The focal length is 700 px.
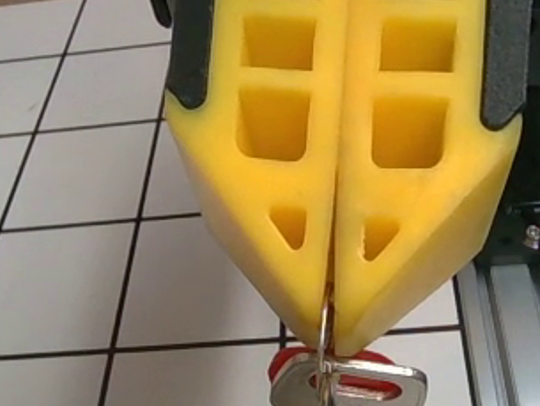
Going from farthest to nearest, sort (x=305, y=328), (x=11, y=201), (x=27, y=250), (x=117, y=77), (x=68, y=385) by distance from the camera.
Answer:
1. (x=117, y=77)
2. (x=11, y=201)
3. (x=27, y=250)
4. (x=68, y=385)
5. (x=305, y=328)

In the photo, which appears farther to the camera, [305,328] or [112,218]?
[112,218]

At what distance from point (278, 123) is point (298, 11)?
0.053 feet

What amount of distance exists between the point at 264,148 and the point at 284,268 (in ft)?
0.073

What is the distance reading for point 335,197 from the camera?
0.097 m

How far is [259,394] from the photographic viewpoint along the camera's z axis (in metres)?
0.371

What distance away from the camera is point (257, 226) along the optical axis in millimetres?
97

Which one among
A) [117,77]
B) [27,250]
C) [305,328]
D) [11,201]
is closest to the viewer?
[305,328]

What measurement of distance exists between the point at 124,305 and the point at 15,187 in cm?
15.0

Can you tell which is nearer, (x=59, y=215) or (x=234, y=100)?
(x=234, y=100)

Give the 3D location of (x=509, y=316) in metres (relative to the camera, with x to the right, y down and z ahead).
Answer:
(0.132, 0.062, 0.376)

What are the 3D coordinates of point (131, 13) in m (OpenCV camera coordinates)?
(-0.124, -0.171, 0.648)

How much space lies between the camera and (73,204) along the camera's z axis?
49.2cm

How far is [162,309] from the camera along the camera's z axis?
0.420 m

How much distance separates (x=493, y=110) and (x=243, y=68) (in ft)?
0.117

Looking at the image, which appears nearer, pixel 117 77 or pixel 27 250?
pixel 27 250

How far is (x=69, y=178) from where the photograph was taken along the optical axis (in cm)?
51.2

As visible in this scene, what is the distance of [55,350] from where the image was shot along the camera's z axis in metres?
0.413

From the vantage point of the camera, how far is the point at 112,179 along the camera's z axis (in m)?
0.503

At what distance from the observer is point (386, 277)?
94 millimetres

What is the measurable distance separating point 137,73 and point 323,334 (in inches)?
20.38

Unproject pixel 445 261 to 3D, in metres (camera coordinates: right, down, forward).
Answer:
(0.027, 0.009, 0.105)
